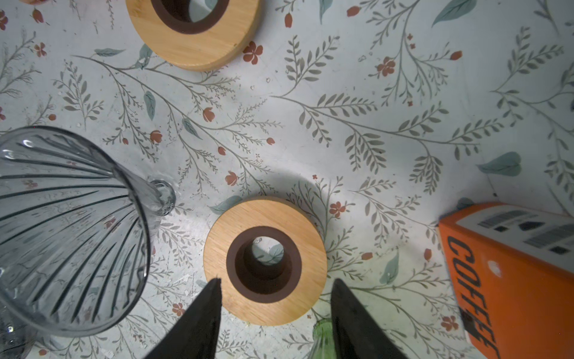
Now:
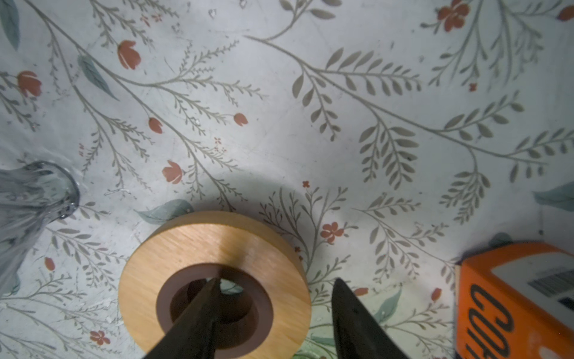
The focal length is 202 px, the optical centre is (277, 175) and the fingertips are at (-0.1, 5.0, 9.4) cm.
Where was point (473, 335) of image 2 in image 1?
[461, 281]
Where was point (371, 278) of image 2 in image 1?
[373, 244]
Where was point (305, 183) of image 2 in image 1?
[314, 176]
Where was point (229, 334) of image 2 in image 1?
[273, 285]
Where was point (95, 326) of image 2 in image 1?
[177, 299]
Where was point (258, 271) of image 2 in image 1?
[289, 230]
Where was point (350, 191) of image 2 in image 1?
[345, 179]
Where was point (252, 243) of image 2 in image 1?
[284, 211]
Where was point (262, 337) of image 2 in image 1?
[295, 282]
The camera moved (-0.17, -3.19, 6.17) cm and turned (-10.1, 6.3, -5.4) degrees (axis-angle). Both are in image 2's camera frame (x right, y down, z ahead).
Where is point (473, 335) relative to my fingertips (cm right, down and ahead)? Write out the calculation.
Match in image 1: (461, 281)
Lens distortion: small
With the camera's turn undone = (461, 281) rotated by (10.1, -6.3, 5.4) degrees = (405, 246)
Parallax in y = 246 - 335 = -89 px
Pixels from centre = 246 - 175 = 71 px
Depth = (focal length · move down - pixels from centre · move ahead) / parallax = (202 · (-3.19) - 71 · 6.17) / (-89) = (-644.38 - 438.07) / (-89) = -1082.45 / (-89) = 12.2 cm
Right of the camera ≈ 12.0 cm
Down from the camera ≈ 9.1 cm
Offset = (right, down, depth) - fingertips = (12.0, 9.1, 12.2) - (-0.1, 5.0, 9.4) = (12.1, 4.1, 2.8) cm
Between the fingers? no
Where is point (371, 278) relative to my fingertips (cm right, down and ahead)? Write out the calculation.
Match in image 1: (373, 244)
Lens distortion: small
With the camera's turn undone = (373, 244) rotated by (10.1, -6.3, 5.4) degrees = (339, 211)
Parallax in y = 211 - 278 = -67 px
Pixels from centre = 211 - 175 = 36 px
Depth = (focal length · move down - pixels from centre · move ahead) / parallax = (202 · (-3.19) - 36 · 6.17) / (-67) = (-644.38 - 222.12) / (-67) = -866.5 / (-67) = 12.9 cm
Right of the camera ≈ 6.1 cm
Down from the camera ≈ 6.3 cm
Offset = (right, down, depth) - fingertips = (6.1, 6.3, 12.9) - (-0.1, 5.0, 9.4) = (6.2, 1.3, 3.5) cm
Between the fingers? no
